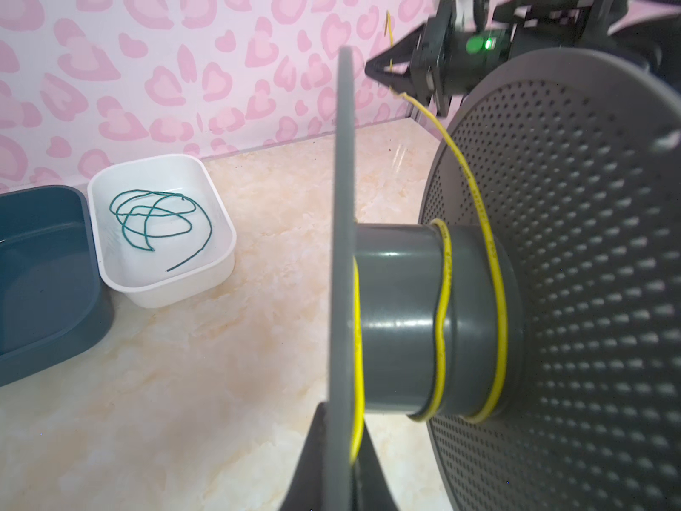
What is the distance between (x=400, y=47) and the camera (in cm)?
32.7

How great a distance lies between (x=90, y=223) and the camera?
0.38m

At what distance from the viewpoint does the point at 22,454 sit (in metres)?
0.28

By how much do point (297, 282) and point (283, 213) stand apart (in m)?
0.15

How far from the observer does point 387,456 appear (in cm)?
33.0

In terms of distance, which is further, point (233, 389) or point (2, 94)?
point (2, 94)

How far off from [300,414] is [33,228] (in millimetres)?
467

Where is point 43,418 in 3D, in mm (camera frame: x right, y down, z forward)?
(-318, 163, 300)

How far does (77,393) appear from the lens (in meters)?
0.32

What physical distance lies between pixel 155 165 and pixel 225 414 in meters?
0.39

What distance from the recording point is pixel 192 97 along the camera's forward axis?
533mm

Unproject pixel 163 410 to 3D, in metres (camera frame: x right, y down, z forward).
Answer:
(-0.201, 0.165, 0.323)

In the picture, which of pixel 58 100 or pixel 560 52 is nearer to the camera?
pixel 560 52

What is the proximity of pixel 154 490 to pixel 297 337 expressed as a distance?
204mm

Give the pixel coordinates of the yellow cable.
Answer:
[442,309]

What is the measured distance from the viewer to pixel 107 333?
0.36 m

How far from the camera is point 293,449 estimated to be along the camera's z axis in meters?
0.32

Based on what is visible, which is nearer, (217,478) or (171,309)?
(217,478)
